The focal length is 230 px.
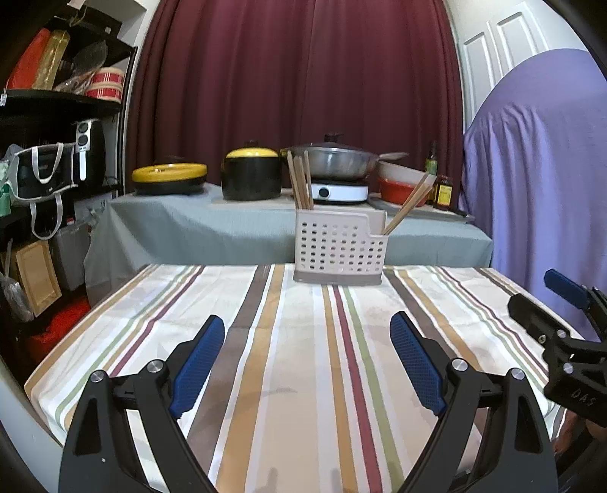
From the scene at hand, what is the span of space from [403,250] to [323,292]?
1.030 ft

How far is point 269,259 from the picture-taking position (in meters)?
0.609

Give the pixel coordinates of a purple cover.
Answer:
(539,171)

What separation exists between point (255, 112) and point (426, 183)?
3.058ft

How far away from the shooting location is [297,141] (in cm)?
100.6

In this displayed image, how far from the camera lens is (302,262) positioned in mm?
462

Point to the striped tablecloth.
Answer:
(295, 364)

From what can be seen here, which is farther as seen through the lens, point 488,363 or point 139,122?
point 139,122

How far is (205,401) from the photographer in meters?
0.194

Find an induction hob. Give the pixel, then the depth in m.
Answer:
(349,193), 0.654 m

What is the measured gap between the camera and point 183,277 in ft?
1.501

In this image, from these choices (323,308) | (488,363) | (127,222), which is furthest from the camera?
(127,222)

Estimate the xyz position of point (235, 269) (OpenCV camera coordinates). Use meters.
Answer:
(-0.162, 0.032, 0.514)

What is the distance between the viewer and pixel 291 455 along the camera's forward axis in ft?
0.485

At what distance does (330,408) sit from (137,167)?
1.305 m

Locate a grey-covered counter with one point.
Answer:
(227, 224)

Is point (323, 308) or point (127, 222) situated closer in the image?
point (323, 308)

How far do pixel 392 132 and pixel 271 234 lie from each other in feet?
2.800

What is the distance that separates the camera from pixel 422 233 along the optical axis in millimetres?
608

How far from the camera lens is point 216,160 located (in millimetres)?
1019

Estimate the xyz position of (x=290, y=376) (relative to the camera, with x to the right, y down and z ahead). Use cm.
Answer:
(-1.8, 14.0, 24.2)

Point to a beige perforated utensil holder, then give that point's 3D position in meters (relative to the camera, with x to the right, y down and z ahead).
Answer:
[339, 248], at (0.063, -0.013, 0.444)

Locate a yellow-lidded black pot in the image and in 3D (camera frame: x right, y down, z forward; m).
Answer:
[250, 173], at (-0.173, -0.256, 0.677)
